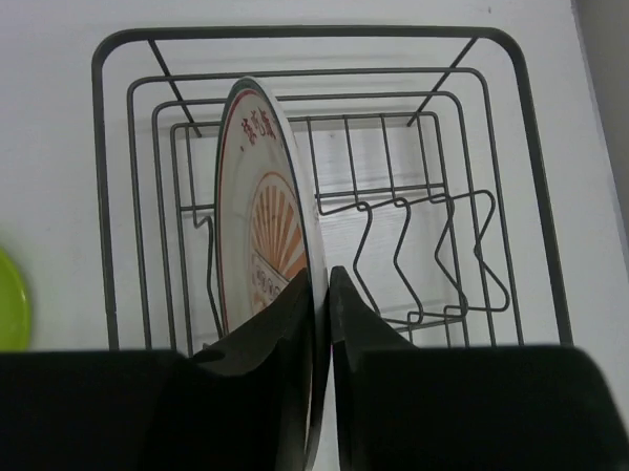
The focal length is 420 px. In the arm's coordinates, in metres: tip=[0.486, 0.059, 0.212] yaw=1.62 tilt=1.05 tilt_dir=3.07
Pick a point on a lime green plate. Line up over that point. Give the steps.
Lime green plate: at (15, 308)
Going straight down, the gripper lands at: (323, 275)
Gap right in the image ≈ -0.184 m
Gap up in the image ≈ -0.016 m
Image right, in the arm's axes = (cos(yaw), sin(yaw)) = (cos(1.62), sin(1.62)) = (-0.049, 0.999)
Image up, in the arm's axes = (-sin(yaw), cos(yaw)) = (-0.999, -0.049)
Move = gap right × image right + gap up × image up = -0.184 × (-0.049, 0.999) + (-0.016) × (-0.999, -0.049) = (0.025, -0.183) m
Goal = tip + move = (0.486, 0.059) + (0.025, -0.183) = (0.511, -0.124) m
Distance to move = √(0.025² + (-0.183)²) = 0.185 m
Lined up before moving (within 0.02 m)? 0.185 ≥ 0.02, so no
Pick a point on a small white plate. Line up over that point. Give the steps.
Small white plate: at (267, 227)
Going straight down, the gripper lands at: (323, 275)
Gap right in the image ≈ -0.019 m
Gap up in the image ≈ 0.024 m
Image right, in the arm's axes = (cos(yaw), sin(yaw)) = (cos(1.62), sin(1.62)) = (-0.049, 0.999)
Image up, in the arm's axes = (-sin(yaw), cos(yaw)) = (-0.999, -0.049)
Move = gap right × image right + gap up × image up = -0.019 × (-0.049, 0.999) + 0.024 × (-0.999, -0.049) = (-0.023, -0.020) m
Goal = tip + move = (0.486, 0.059) + (-0.023, -0.020) = (0.463, 0.039) m
Distance to move = √((-0.023)² + (-0.020)²) = 0.030 m
Lined up before moving (within 0.02 m)? 0.030 ≥ 0.02, so no
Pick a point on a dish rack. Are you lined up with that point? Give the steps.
Dish rack: at (414, 182)
Going straight down, the gripper lands at: (323, 275)
Gap right in the image ≈ 0.107 m
Gap up in the image ≈ 0.085 m
Image right, in the arm's axes = (cos(yaw), sin(yaw)) = (cos(1.62), sin(1.62)) = (-0.049, 0.999)
Image up, in the arm's axes = (-sin(yaw), cos(yaw)) = (-0.999, -0.049)
Move = gap right × image right + gap up × image up = 0.107 × (-0.049, 0.999) + 0.085 × (-0.999, -0.049) = (-0.090, 0.103) m
Goal = tip + move = (0.486, 0.059) + (-0.090, 0.103) = (0.396, 0.162) m
Distance to move = √((-0.090)² + 0.103²) = 0.137 m
Lined up (within 0.02 m)? 0.137 ≥ 0.02, so no
